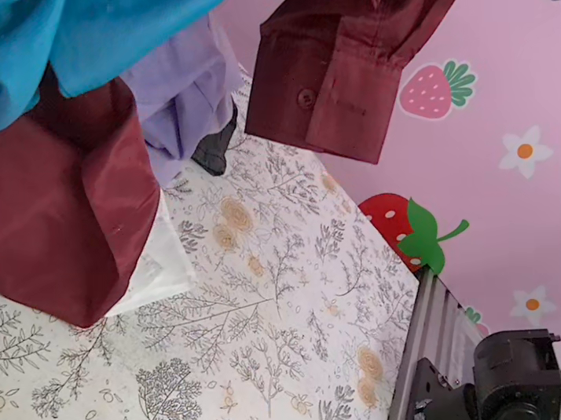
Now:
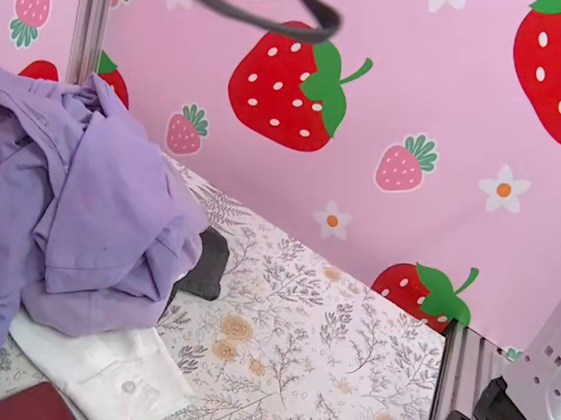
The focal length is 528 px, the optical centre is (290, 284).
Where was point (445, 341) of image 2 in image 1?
[418, 285]
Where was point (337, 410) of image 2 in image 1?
[326, 332]
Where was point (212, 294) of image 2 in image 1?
[217, 167]
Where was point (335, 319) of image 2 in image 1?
[329, 235]
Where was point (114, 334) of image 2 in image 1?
hidden
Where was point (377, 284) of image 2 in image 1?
[363, 208]
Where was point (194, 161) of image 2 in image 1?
hidden
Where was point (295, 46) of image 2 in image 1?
out of view
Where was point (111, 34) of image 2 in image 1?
out of view
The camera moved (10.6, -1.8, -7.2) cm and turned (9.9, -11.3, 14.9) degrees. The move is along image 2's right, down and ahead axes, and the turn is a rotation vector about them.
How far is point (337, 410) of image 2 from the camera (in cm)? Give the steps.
Match in image 1: (326, 332)
Lens distortion: small, but non-square pixels can throw off triangulation
Depth by eye ≈ 55.9 cm
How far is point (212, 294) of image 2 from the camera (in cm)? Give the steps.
Match in image 1: (217, 167)
Lens distortion: small, but non-square pixels can throw off triangulation
Depth by eye ≈ 59.8 cm
